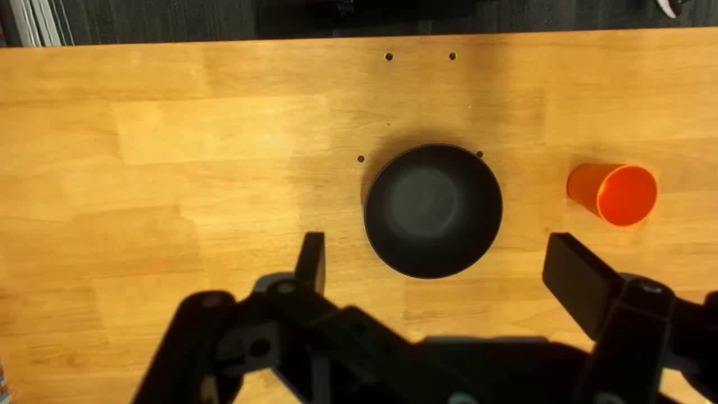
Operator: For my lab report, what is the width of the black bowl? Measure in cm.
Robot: 17.2 cm, roughly.
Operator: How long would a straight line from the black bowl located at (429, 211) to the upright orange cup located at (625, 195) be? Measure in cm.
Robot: Somewhere around 26.3 cm.
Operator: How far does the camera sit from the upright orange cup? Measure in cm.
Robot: I'd say 55.4 cm.
